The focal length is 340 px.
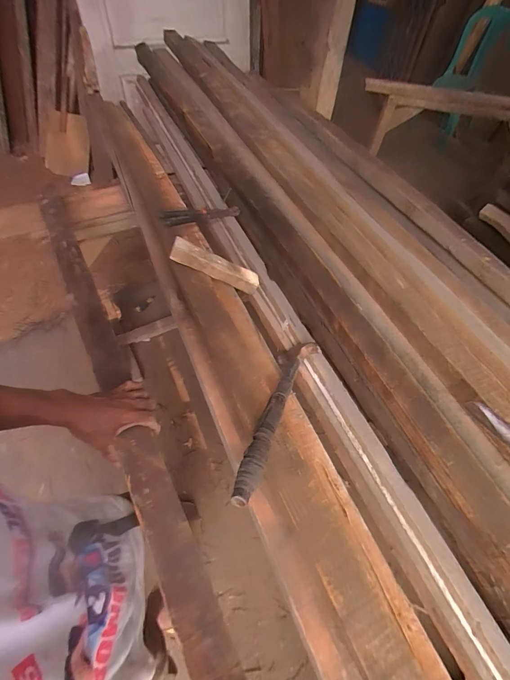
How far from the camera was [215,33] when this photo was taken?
1.724 m

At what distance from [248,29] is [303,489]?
1.917 metres

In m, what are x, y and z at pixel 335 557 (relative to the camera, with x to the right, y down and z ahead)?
(0.106, 0.286, 0.450)

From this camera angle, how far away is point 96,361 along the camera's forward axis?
633 millimetres

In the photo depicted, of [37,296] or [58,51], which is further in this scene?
[58,51]

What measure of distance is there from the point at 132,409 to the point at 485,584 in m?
0.593

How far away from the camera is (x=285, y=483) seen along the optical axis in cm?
50.2

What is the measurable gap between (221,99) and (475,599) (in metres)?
1.313

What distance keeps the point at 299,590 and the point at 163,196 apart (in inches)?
35.93

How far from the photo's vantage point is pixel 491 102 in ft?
5.270

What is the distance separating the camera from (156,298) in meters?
1.692

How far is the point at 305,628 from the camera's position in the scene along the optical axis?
454 mm

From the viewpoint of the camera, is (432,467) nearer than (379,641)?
No

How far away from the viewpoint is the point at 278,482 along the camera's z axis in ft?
1.644

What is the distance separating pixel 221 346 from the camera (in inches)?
24.91

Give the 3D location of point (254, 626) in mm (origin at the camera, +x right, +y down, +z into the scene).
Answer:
(-1, 889, 1066)

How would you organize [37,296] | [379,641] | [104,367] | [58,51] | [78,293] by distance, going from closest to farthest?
[379,641] < [104,367] < [78,293] < [37,296] < [58,51]

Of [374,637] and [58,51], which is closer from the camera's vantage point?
[374,637]

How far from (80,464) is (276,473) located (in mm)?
1100

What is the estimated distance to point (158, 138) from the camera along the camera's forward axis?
1259mm

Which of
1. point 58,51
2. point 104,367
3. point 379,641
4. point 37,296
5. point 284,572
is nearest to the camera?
point 379,641

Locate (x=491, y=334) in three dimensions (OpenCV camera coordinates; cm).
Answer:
(41.9, -0.9, 60.7)

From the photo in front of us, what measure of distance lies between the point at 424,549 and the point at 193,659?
1.109 feet
